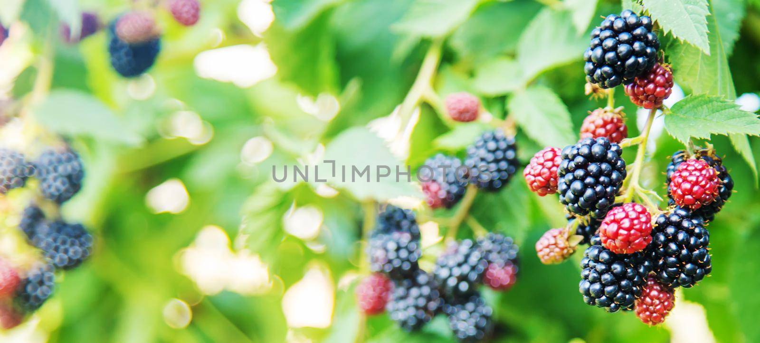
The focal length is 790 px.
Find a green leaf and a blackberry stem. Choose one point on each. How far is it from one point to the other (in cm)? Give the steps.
Green leaf: pixel (83, 117), depth ~ 36.8 cm
Blackberry stem: pixel (640, 158), depth ~ 23.8 cm
Offset across the image ~ 21.8 cm
Depth offset = 36.8 - 23.8 = 13.0 cm
Distance = sqrt(offset across the image**2 + depth offset**2) = sqrt(21.8**2 + 13.0**2) = 25.4 cm
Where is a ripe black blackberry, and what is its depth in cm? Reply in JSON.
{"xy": [591, 176], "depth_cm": 22.6}
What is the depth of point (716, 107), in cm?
23.3
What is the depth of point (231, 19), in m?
0.489
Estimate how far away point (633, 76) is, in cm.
23.6
